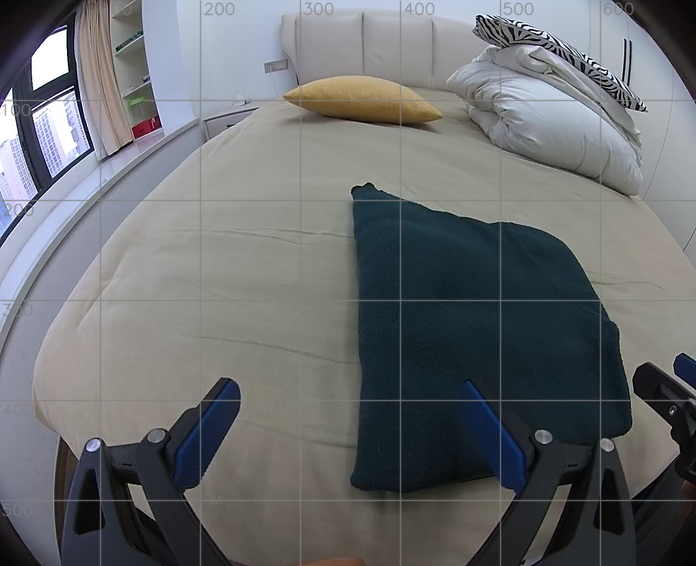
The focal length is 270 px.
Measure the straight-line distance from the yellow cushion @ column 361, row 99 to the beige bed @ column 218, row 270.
about 59.1 cm
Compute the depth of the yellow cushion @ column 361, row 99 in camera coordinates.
about 54.5 cm
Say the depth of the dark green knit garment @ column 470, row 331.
about 19.1 cm
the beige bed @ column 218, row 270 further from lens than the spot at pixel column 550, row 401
yes
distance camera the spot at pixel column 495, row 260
about 23.8 cm
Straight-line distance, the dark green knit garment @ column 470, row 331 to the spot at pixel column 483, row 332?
about 1.2 cm
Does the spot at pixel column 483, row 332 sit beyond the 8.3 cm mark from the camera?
yes
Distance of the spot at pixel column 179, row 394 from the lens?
about 17.3 cm
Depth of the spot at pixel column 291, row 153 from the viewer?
about 46.2 cm
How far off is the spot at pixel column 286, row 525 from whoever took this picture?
about 11.9 cm
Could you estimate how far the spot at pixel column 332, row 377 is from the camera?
about 18.6 cm
